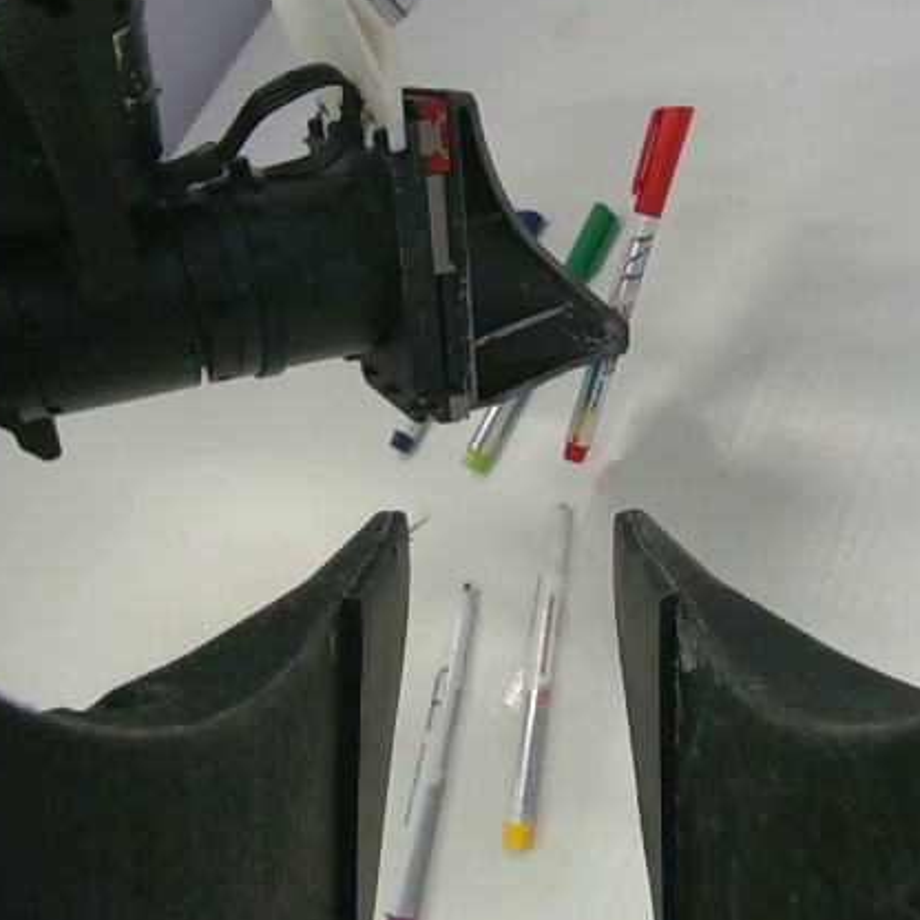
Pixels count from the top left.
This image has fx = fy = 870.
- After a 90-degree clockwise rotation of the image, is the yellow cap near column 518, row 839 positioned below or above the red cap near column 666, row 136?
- above
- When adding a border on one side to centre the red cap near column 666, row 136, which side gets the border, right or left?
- right
